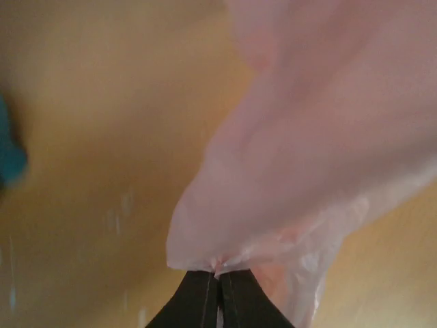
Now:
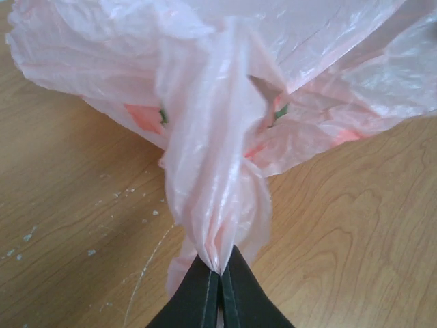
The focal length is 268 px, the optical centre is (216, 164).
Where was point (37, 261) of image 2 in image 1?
[139, 231]
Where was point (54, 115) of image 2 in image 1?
[153, 58]
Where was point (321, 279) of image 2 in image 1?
out of view
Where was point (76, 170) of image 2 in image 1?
[176, 130]
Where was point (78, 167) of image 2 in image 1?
[179, 126]
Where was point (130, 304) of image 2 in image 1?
hidden
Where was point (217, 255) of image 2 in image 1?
moved
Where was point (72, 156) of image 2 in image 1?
[172, 112]
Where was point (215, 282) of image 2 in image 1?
on the gripper
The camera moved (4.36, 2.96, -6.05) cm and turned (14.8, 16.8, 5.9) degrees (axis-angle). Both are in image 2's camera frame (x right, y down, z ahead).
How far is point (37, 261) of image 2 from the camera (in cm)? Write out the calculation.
Same point in image 1: (139, 231)
Lens distortion: small
Without the rotation = (139, 231) rotated by (-14.8, -16.8, -5.9) degrees = (40, 344)
Disparity in y = 344 - 261 = 83 px
Pixels from centre = 344 - 164 = 180 px
Depth = (focal length * move down - pixels from centre * move ahead) / disparity = (268 * 2.96 - 180 * (-6.05)) / 83 = (793.28 - (-1089)) / 83 = 1882.28 / 83 = 22.7 cm
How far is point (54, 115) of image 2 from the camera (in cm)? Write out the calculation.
Same point in image 1: (153, 58)
Lens distortion: small
Without the rotation = (153, 58) rotated by (-14.8, -16.8, -5.9) degrees = (60, 136)
Disparity in y = 136 - 115 = 21 px
Pixels from centre = 136 - 164 = -28 px
Depth = (focal length * move down - pixels from centre * move ahead) / disparity = (268 * 2.96 - (-28) * (-6.05)) / 21 = (793.28 - 169.4) / 21 = 623.88 / 21 = 29.7 cm
